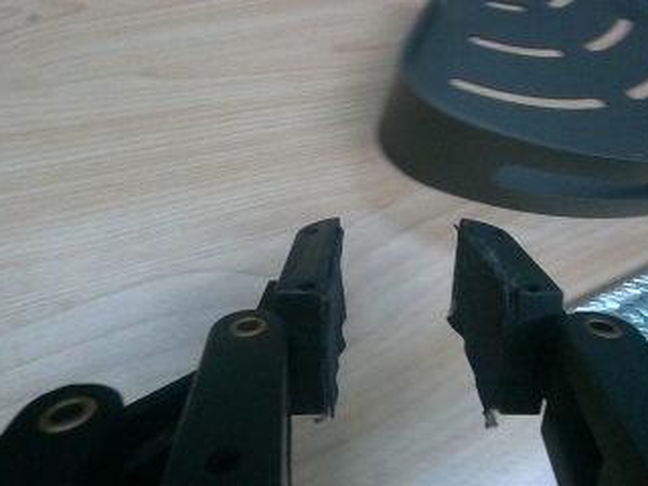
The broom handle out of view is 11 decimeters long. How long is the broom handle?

The broom handle is 11 decimeters long.

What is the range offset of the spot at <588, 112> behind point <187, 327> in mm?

74

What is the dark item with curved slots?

It looks like a dark plastic tray or soap dish with curved slots cut through its top.

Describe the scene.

A black two-fingered gripper is held open above a pale wood-grain surface. A dark, rounded object with slots sits at the upper right, and a bit of shiny, silvery material shows at the right edge.

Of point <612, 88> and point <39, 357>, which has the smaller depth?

point <39, 357>

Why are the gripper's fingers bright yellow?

They aren't yellow; the gripper's fingers are black.

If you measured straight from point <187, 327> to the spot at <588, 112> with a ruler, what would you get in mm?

220

